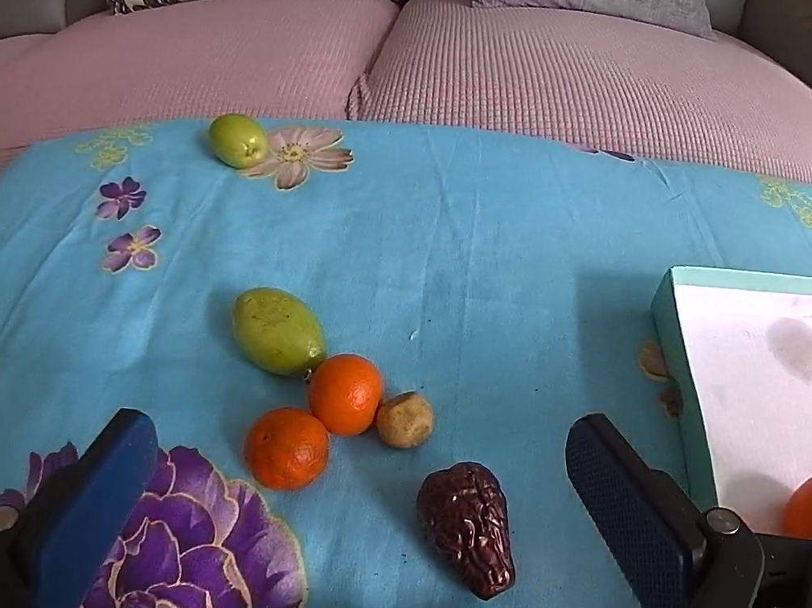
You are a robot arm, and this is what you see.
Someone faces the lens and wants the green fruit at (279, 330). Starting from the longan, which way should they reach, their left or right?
right
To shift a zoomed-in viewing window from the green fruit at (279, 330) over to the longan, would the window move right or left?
right
